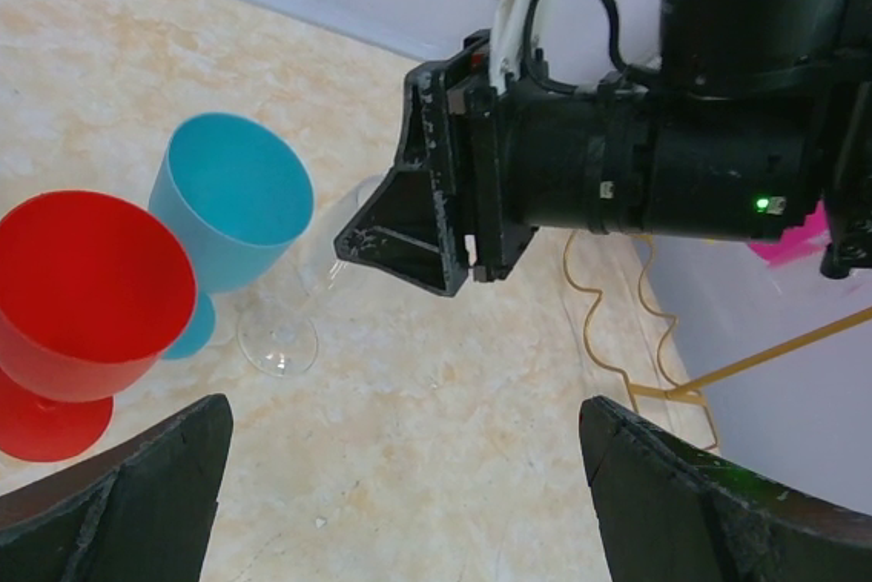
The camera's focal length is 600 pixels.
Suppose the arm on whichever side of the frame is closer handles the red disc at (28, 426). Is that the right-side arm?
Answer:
No.
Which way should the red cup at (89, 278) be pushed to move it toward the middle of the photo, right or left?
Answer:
Right.
